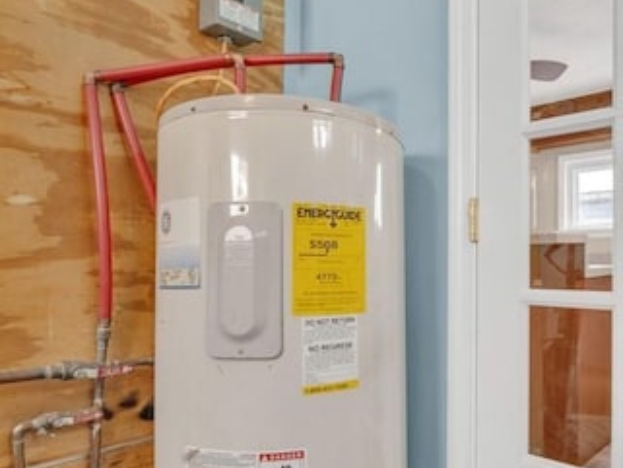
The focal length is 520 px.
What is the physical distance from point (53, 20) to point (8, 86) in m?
0.17

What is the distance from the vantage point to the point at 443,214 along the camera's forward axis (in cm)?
127

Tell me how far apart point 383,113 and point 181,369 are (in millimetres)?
841

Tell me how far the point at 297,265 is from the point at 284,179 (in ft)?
0.49

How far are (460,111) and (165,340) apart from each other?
2.70ft

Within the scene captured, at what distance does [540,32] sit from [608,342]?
2.32ft

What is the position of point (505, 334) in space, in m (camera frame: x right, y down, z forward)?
(0.45, 0.24, 1.14)

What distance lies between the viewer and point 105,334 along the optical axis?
119 centimetres

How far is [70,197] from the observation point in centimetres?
122

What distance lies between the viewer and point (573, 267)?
1.04m

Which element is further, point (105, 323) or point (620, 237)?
point (105, 323)

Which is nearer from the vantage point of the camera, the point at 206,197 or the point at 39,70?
the point at 206,197

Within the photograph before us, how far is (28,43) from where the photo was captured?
1182 mm

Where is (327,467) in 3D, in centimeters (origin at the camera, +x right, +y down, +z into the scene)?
(3, 42, 93)

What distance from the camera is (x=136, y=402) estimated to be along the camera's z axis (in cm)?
128

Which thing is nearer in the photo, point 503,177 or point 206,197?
point 206,197

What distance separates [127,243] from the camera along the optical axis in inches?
50.9

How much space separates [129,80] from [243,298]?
2.02 feet

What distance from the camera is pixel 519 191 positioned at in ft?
3.71

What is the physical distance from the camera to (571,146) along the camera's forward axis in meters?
1.06

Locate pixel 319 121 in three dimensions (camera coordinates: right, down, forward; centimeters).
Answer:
(2, -20, 96)
